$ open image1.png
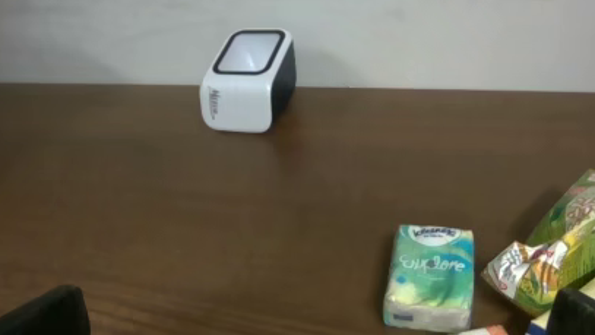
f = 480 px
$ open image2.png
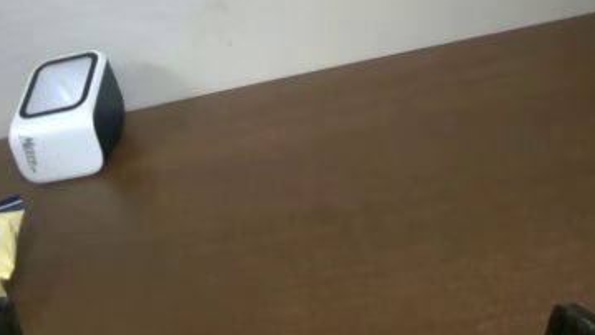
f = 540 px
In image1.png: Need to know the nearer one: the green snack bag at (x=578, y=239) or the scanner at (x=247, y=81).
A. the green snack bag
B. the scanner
A

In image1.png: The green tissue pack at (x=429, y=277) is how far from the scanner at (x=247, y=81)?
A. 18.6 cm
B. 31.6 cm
B

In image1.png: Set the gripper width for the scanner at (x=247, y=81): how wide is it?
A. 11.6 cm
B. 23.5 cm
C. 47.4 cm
A

